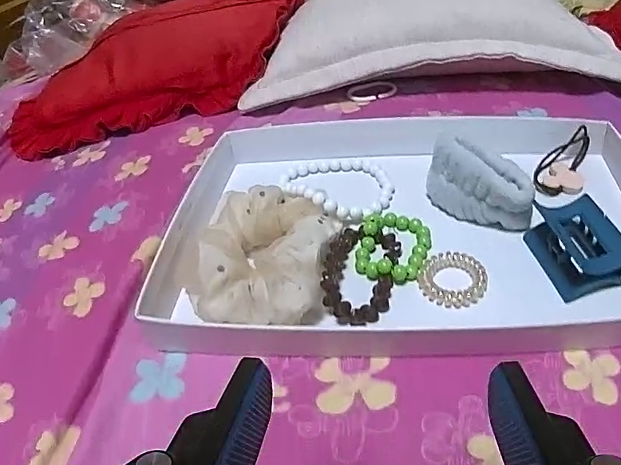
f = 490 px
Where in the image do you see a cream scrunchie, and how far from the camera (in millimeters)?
x=256, y=265, 288 millimeters
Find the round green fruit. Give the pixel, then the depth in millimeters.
Not in frame.
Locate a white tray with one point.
x=424, y=329
